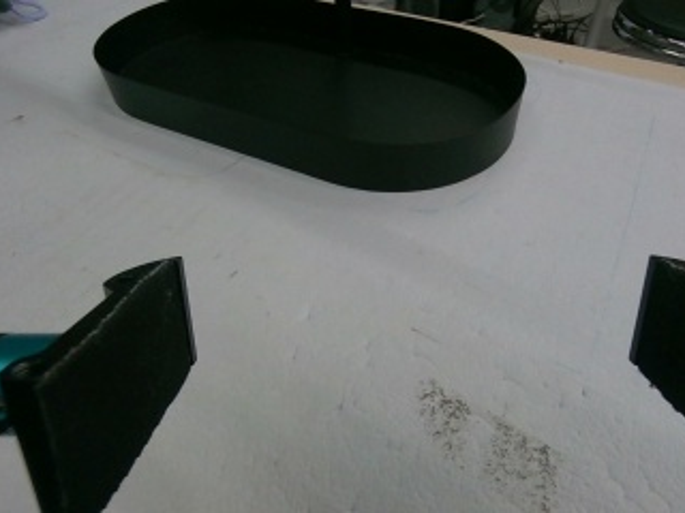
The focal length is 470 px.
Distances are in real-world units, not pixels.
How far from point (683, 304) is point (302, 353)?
0.130 meters

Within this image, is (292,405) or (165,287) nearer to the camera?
(165,287)

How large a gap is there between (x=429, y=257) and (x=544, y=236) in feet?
0.188

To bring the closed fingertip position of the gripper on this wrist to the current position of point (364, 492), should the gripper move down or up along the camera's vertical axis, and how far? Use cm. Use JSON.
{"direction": "down", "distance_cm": 6.8}

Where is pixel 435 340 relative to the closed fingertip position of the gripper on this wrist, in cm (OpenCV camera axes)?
(2.3, 2.7, 6.9)

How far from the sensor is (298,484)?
0.148m

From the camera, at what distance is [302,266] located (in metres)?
0.212

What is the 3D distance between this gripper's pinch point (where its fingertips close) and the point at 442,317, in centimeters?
8.4

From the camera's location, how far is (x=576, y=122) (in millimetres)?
282

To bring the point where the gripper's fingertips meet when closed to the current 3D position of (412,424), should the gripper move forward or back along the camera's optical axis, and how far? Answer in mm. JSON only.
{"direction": "forward", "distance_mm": 47}

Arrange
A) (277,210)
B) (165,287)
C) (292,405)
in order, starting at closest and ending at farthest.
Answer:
(165,287), (292,405), (277,210)

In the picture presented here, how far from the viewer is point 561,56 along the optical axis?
34.6 centimetres

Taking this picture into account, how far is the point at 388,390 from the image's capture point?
0.168 meters

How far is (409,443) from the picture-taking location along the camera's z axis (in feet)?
0.507

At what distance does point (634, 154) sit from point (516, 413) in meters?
0.182

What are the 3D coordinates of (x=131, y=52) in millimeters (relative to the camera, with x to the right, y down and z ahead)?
(-160, -156, 358)

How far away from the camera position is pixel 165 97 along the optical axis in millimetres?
278

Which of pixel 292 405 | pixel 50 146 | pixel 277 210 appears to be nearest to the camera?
pixel 292 405

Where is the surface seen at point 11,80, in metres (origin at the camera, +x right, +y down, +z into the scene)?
(-0.252, -0.135, 0.362)

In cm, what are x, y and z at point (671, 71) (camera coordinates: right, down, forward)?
(23.7, -13.3, 32.3)

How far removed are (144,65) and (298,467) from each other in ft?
1.077

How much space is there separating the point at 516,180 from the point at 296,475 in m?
0.183

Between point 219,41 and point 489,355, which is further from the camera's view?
point 219,41

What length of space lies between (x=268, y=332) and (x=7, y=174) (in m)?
0.201

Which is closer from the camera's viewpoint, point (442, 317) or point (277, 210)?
point (442, 317)

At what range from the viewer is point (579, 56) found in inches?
13.59

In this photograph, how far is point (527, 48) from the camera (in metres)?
0.359
